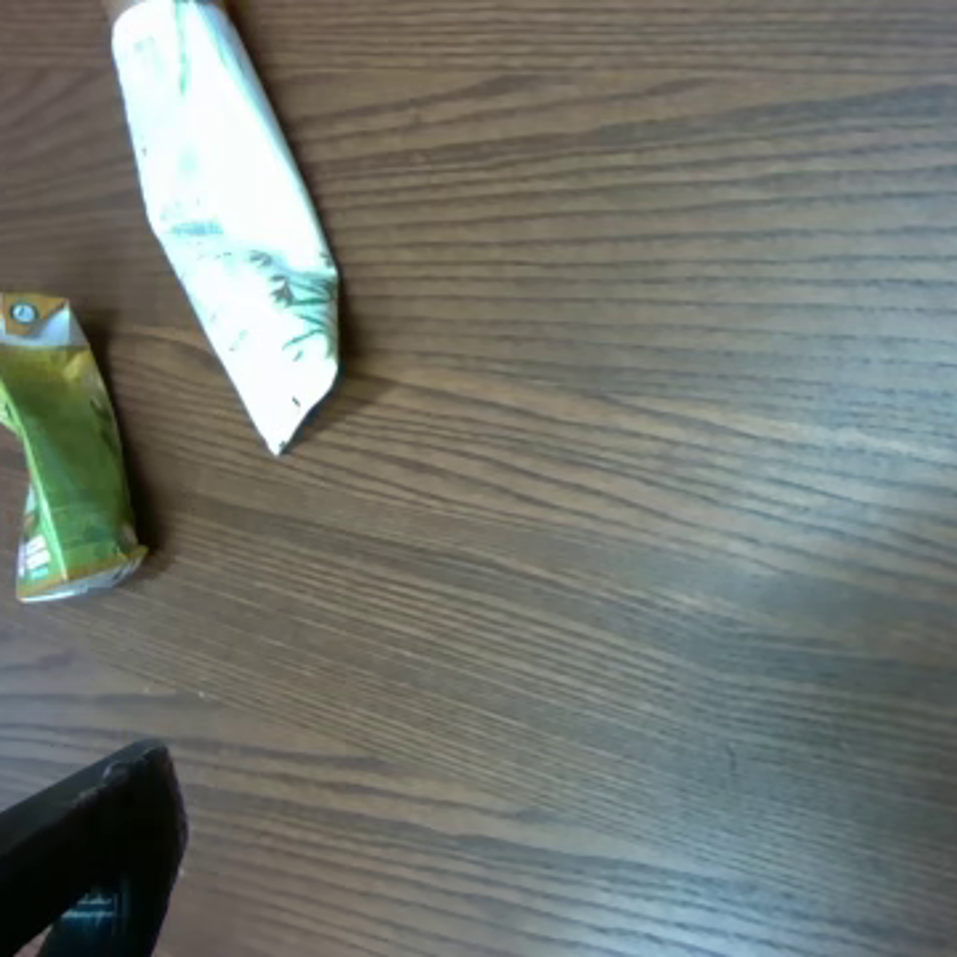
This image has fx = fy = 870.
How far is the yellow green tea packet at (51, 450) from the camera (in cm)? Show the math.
True size ≈ 13.1 cm
Opposite edges: (11, 294), (87, 587)
Apparent size = sqrt((87 - 11)^2 + (587 - 294)^2) = 303 px
Depth = focal length * true size / apparent size = 870 * 13.1 / 303 = 37.6 cm
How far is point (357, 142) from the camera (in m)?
0.37
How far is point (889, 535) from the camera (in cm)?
29.2
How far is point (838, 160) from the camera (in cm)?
30.0
